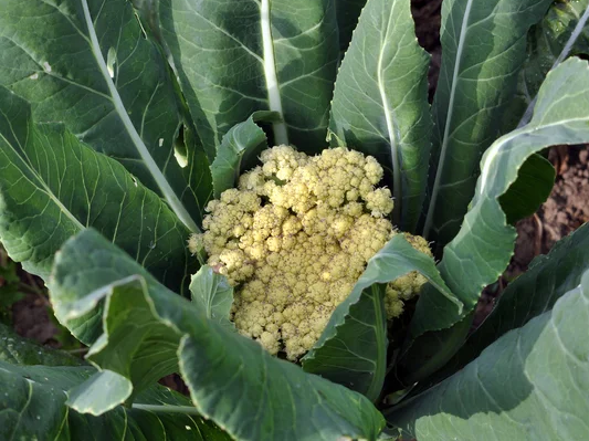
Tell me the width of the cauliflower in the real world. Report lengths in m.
0.149 metres
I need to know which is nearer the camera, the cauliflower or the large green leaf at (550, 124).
the large green leaf
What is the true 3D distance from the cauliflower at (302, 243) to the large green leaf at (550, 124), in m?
0.216 metres
